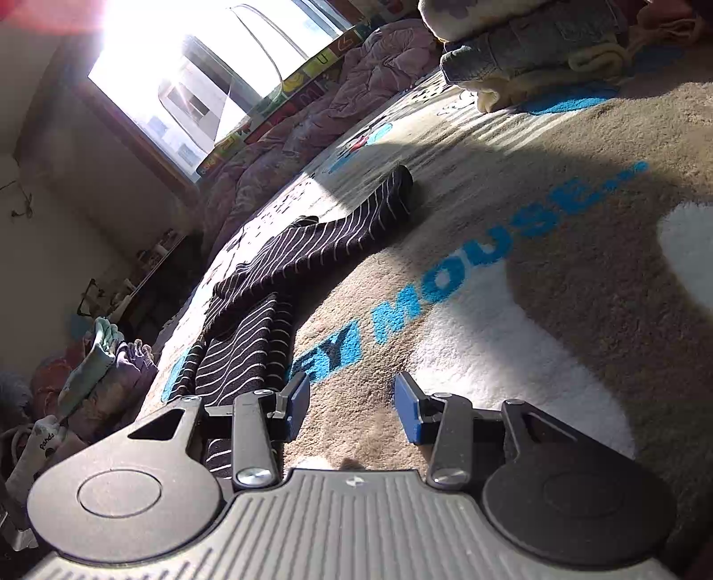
What's the depth to point (342, 314)? I need it in cm. Digits only.
24.2
Out of point (522, 238) and point (493, 163), which one is the farther away?
point (493, 163)
What's the z-distance of point (263, 365) from the camera? I need it in cm. Digits only.
23.1
I want to know how far point (124, 272) is from the camera. I need it in cm. Digits only.
200.4
